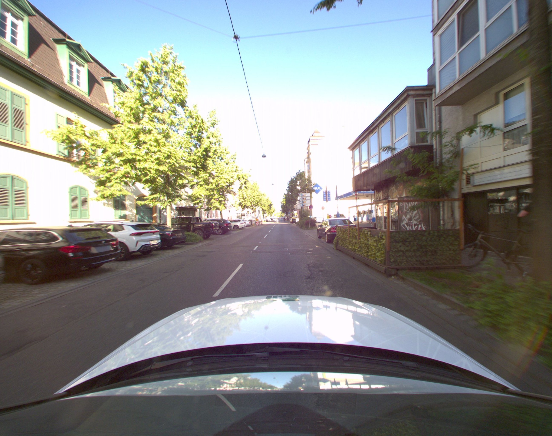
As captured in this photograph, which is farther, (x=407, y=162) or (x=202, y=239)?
(x=202, y=239)

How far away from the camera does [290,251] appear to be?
9325mm

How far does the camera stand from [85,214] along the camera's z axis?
42.9 ft

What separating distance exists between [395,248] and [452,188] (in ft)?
19.5

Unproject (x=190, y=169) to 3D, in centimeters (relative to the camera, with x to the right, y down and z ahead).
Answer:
(-604, -312, 1388)

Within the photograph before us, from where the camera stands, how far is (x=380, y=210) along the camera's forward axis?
16.1 meters

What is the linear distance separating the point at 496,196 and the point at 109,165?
1955 centimetres

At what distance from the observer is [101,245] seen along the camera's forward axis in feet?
20.5

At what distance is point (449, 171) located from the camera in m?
8.75

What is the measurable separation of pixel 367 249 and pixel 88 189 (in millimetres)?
16816

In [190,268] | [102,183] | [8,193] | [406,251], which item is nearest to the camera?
[406,251]

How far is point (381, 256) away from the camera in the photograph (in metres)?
5.45

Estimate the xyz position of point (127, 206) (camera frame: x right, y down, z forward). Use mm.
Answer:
(-12370, -839, 16720)

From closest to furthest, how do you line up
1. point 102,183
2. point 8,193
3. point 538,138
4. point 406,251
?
point 538,138
point 406,251
point 8,193
point 102,183

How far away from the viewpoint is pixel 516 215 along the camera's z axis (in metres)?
4.50

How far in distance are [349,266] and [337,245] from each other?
3030 mm

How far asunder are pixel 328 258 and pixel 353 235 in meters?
1.24

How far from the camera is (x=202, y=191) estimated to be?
80.2ft

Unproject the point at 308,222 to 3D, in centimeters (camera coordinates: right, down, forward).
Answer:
(348, 66, 2517)

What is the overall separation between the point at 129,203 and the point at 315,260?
16902mm

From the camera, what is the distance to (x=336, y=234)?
9.73 meters

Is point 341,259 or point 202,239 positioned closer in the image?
point 341,259

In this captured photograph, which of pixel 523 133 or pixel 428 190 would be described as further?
pixel 428 190
